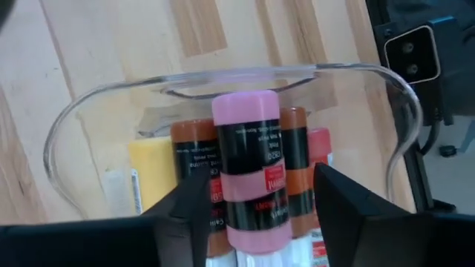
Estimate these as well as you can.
Question: How far must I translate sideways so my jaws align with the yellow bottle @ (151, 152) in cm?
Answer: left by 6.6

Question: Estimate how much forward motion is left before the fingertips come level with the yellow bottle @ (151, 152). Report lengths in cm.
Answer: 4.3

